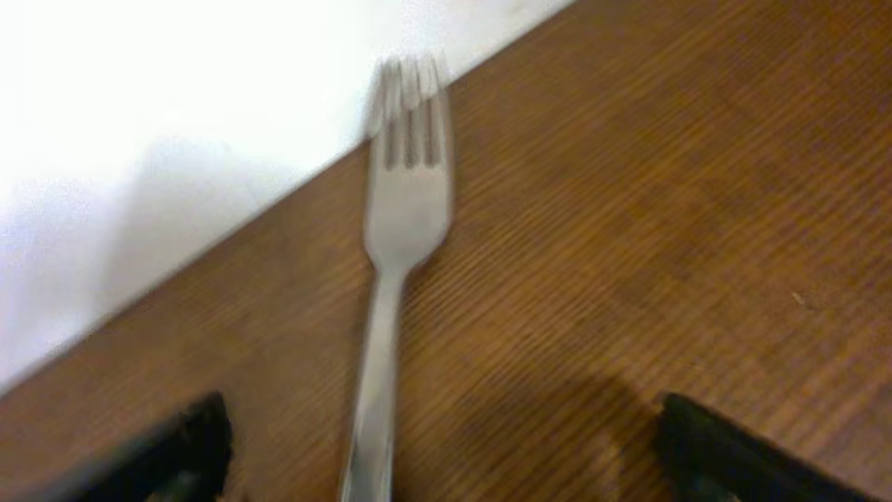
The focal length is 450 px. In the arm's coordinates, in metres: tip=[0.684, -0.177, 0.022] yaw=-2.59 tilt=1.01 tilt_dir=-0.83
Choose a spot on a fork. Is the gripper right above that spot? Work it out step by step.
Fork: at (410, 124)
Spot straight below the gripper: (459, 428)
Error right in the image: about -0.014 m
Error up in the image: about 0.096 m
Image right, in the arm's axes = (cos(yaw), sin(yaw)) = (cos(-2.59), sin(-2.59)) = (-0.852, -0.524)
Image up, in the arm's axes = (-sin(yaw), cos(yaw)) = (0.524, -0.852)
Move = error right * image right + error up * image up = -0.014 * (-0.852, -0.524) + 0.096 * (0.524, -0.852) = (0.062, -0.074) m
New position = tip + move = (0.684, -0.177) + (0.062, -0.074) = (0.746, -0.251) m
Distance to move = sqrt(0.062^2 + (-0.074)^2) = 0.097 m
Lined up (within 0.02 m)? 0.097 >= 0.02, so no
